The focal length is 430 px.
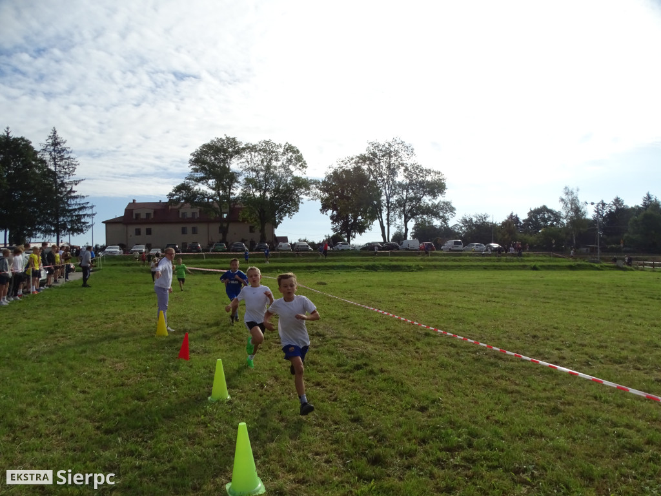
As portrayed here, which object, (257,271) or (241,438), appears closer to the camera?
(241,438)

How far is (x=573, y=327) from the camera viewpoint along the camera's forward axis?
35.1 ft

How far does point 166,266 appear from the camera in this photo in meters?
10.2

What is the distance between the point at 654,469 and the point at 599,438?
2.15ft

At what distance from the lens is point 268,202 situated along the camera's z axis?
2323 inches

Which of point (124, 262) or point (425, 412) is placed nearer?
point (425, 412)

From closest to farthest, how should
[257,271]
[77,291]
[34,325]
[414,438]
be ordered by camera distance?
[414,438], [257,271], [34,325], [77,291]

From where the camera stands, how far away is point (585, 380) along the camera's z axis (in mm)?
6648

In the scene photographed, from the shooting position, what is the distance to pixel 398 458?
14.5 ft

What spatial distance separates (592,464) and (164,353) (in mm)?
7032

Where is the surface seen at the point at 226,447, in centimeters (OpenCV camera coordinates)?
(-112, 215, 467)

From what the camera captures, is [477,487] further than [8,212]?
No

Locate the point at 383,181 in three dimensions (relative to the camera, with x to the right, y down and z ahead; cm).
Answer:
(773, -969, 6284)

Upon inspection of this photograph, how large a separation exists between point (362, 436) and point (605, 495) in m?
2.31

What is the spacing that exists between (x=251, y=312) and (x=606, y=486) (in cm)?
517

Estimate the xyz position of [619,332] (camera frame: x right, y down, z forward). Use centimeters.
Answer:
(681, 199, 1022)

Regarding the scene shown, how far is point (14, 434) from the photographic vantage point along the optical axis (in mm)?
4902

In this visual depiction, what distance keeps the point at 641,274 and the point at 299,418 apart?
38149 mm

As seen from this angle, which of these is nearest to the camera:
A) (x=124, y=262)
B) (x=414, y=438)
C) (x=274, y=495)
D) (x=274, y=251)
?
(x=274, y=495)

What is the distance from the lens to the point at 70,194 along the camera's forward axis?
59188 millimetres

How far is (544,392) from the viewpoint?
20.2 ft

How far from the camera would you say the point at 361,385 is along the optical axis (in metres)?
6.57

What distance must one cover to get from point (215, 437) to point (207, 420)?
1.60ft
